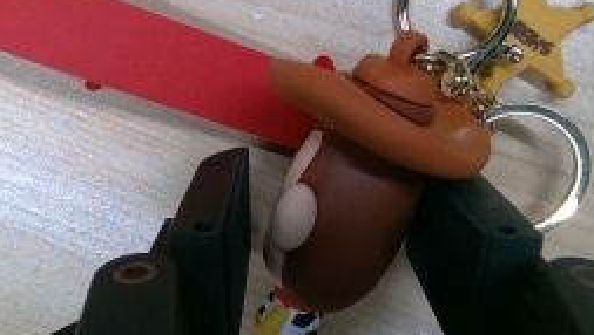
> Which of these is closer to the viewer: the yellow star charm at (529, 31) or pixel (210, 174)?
Pixel (210, 174).
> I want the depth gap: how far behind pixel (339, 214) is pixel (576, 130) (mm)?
Approximately 33 mm.
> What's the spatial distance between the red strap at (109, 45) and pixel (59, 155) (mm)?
Approximately 29 mm.
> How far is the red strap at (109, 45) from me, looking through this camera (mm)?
Approximately 95 mm.
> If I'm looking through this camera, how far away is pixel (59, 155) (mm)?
Approximately 108 mm.
